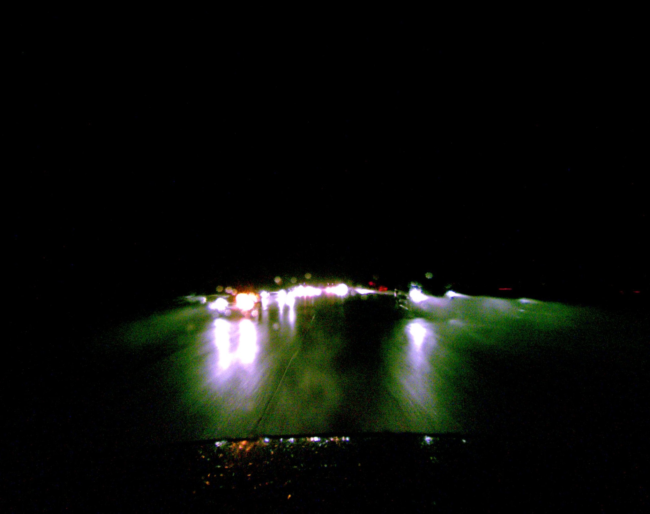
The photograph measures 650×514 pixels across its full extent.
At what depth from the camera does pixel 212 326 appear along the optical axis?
42.9ft

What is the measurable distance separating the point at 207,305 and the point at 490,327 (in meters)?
26.9

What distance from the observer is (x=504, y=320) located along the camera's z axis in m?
11.9

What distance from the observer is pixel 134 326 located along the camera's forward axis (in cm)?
1369

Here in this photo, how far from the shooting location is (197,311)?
71.7ft

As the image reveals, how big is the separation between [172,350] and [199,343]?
880 mm

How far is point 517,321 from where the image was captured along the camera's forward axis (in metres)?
11.3

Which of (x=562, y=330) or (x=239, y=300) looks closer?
(x=562, y=330)

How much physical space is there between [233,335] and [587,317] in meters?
11.4

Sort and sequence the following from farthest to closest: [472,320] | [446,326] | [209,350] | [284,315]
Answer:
[284,315] → [472,320] → [446,326] → [209,350]

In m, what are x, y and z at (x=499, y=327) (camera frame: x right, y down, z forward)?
(6.28, 2.53, 10.27)

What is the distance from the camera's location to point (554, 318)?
9.70 m

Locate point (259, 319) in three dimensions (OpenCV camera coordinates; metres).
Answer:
(-3.42, 3.28, 14.98)

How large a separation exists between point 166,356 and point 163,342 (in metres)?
2.53

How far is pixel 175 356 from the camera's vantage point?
734 cm

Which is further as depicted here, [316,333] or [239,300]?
[239,300]

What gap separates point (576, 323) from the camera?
8.83 m

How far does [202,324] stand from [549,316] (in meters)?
14.2

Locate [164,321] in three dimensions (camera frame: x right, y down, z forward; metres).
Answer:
(-8.66, 3.50, 15.41)

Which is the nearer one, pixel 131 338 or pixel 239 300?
pixel 131 338

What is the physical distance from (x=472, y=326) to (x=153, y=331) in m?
12.7

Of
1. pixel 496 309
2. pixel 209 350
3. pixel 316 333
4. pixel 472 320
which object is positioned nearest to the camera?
pixel 209 350

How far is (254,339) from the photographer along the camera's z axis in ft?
30.6
